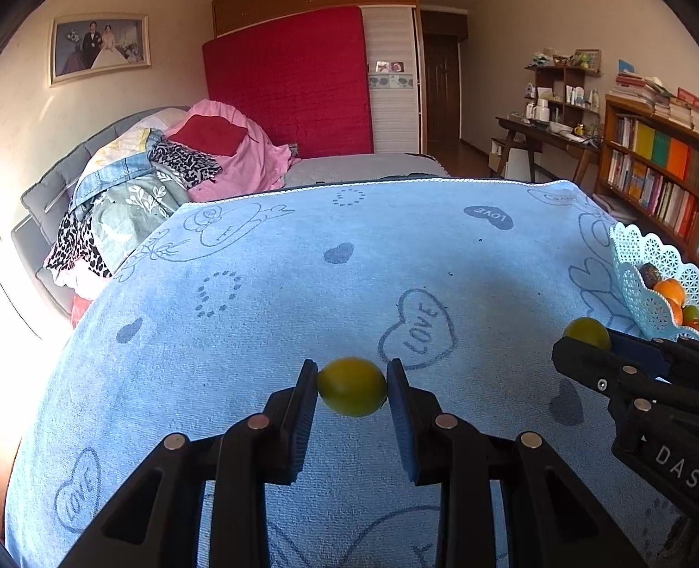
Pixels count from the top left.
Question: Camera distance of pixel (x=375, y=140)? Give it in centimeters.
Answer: Looks like 291.7 centimeters.

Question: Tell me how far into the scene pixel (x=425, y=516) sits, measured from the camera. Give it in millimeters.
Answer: Maybe 106 millimeters.

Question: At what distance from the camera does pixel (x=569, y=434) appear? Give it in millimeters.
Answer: Approximately 122 millimeters.

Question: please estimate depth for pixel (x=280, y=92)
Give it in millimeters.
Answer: I'd estimate 2411 millimeters.

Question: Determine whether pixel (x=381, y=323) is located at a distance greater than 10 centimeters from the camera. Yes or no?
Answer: yes

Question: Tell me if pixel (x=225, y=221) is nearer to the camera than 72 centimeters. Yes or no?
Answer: yes

